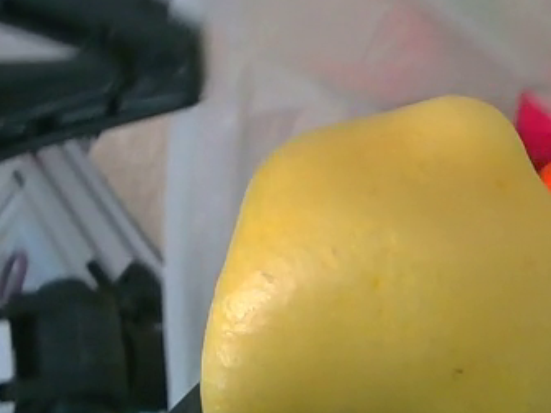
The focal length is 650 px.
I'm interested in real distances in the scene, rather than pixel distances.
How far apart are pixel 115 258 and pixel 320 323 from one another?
54.7 cm

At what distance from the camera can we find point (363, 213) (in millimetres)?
71

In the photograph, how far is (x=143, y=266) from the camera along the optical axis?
22.05 inches

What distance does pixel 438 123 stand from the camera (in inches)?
3.14

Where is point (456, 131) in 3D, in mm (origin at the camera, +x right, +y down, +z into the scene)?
(22, -9, 78)

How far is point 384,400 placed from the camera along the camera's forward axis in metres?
0.07

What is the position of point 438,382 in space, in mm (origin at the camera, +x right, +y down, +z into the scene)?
(18, 19, 68)

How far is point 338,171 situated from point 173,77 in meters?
0.05

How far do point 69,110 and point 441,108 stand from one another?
0.07 metres

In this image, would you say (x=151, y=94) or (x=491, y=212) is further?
(x=151, y=94)

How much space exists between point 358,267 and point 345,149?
18 mm

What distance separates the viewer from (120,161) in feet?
2.05

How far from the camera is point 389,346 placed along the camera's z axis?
68 mm

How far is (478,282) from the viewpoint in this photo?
66 mm

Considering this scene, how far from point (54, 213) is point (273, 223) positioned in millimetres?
622

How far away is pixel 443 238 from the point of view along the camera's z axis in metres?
0.07

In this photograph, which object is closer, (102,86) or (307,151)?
(307,151)

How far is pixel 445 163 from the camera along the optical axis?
0.07 m

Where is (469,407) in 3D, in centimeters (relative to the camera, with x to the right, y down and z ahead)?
(2.1, 2.2, 6.9)

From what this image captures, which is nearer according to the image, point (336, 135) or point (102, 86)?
point (336, 135)

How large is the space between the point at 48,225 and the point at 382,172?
2.070 feet
